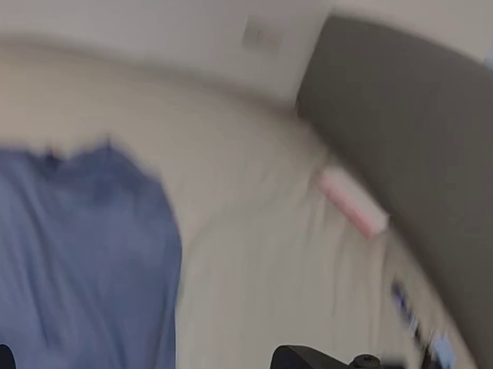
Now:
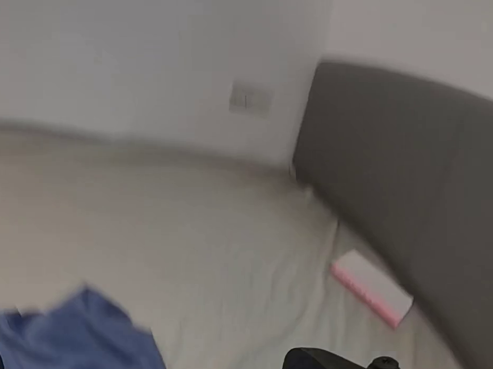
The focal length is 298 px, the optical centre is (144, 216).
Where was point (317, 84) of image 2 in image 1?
[326, 32]
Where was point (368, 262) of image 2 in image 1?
[350, 180]
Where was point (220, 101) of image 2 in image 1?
[233, 35]
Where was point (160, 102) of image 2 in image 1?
[178, 29]
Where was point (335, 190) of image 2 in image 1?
[331, 125]
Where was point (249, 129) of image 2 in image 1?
[258, 64]
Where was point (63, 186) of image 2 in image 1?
[87, 84]
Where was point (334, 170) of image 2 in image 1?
[331, 107]
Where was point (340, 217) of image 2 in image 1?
[332, 148]
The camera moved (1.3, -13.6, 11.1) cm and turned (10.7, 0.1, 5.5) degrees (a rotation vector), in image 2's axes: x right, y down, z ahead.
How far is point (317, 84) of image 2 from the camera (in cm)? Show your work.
In image 1: (326, 32)
Lens distortion: too large to triangulate
Depth by eye ≈ 99.1 cm
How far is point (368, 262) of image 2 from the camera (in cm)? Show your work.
In image 1: (350, 180)
Lens distortion: too large to triangulate
Depth by eye ≈ 64.5 cm
